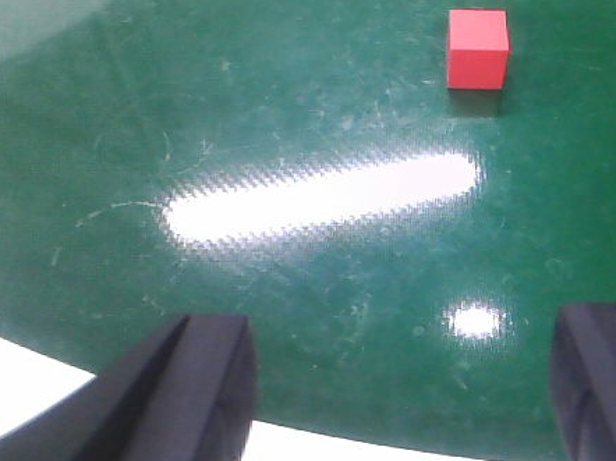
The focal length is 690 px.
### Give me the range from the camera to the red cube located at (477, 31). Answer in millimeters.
The camera is 415 mm from the red cube located at (477, 31).

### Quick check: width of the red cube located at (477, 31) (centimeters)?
The red cube located at (477, 31): about 3.6 cm.

